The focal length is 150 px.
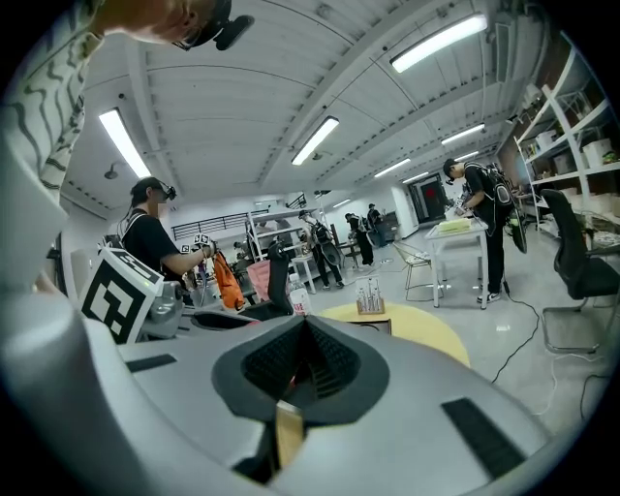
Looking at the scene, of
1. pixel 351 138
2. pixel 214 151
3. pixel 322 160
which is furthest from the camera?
pixel 322 160

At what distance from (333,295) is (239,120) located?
119.59 inches

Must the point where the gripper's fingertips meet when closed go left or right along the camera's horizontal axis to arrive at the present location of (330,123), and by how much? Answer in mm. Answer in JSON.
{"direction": "right", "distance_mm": 295}

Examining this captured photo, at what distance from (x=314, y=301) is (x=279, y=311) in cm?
113.2

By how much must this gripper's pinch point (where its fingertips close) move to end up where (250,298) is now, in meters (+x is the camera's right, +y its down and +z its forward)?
(-0.694, 0.576, 1.507)

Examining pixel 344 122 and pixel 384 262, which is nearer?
pixel 344 122

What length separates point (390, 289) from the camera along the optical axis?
2.005 m

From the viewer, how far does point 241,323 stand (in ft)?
0.558

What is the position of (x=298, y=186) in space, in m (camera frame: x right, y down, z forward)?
(-0.313, -1.750, 4.119)

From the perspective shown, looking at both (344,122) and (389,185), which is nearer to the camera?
(344,122)

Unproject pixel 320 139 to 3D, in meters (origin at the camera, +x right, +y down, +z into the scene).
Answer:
(0.163, -1.625, 1.955)

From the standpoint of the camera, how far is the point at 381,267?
3051mm

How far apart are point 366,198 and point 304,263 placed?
3.460 m

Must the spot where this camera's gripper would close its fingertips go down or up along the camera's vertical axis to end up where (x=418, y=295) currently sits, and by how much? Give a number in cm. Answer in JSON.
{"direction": "down", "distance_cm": 58.1}

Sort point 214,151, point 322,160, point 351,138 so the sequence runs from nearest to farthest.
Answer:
point 214,151 < point 351,138 < point 322,160

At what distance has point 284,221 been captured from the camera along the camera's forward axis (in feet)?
11.824

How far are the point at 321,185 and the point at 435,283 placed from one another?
4.003m

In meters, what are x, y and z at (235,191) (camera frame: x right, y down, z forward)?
(-1.812, -1.347, 3.265)

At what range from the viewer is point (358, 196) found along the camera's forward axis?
484.7 centimetres

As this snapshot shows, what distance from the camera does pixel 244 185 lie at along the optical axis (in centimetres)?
335.1

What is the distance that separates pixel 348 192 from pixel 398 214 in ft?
5.927

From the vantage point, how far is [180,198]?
8.190 ft

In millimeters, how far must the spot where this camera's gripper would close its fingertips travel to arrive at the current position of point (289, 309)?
1393

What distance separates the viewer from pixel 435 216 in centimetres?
399.9

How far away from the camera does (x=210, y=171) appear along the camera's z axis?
2413 mm

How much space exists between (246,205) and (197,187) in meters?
2.017

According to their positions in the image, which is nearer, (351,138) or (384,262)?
(351,138)
